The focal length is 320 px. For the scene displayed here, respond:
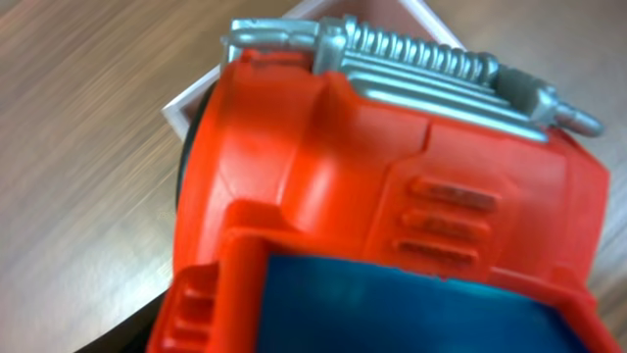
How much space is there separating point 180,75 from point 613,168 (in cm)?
42.6

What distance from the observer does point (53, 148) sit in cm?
33.5

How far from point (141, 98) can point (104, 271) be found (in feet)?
0.588

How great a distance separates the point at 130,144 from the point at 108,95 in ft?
0.203

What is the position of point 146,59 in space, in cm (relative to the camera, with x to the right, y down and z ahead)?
(-18.0, -12.6, 33.8)

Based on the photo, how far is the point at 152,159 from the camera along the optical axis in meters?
0.323

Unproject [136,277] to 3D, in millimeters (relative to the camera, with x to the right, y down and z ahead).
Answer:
(-175, 99, 310)

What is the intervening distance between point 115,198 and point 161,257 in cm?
7.9

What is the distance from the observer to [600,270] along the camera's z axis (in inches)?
10.87

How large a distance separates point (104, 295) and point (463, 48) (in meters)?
0.429

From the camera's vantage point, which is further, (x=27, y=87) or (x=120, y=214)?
(x=27, y=87)

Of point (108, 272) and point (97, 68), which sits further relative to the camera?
point (97, 68)

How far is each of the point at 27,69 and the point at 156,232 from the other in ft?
0.789

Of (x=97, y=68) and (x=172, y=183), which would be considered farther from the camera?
(x=97, y=68)

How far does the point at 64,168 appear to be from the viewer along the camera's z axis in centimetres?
33.1

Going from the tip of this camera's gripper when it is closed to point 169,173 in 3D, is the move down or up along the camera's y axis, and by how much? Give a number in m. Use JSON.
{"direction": "up", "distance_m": 0.038}

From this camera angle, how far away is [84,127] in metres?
0.335

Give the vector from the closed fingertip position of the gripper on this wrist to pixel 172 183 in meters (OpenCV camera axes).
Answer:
(-0.141, -0.027, 0.223)

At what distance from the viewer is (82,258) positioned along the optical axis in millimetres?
317

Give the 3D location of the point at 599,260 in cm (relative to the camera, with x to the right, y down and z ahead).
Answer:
(25.0, 7.3, 27.7)

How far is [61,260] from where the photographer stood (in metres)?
0.319

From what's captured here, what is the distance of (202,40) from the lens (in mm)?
335

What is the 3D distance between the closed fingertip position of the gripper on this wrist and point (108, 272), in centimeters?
30.4

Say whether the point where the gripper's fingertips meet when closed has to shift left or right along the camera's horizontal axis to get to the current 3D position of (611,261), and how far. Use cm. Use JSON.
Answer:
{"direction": "right", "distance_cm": 26.1}

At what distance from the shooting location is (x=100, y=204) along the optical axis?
12.69 inches
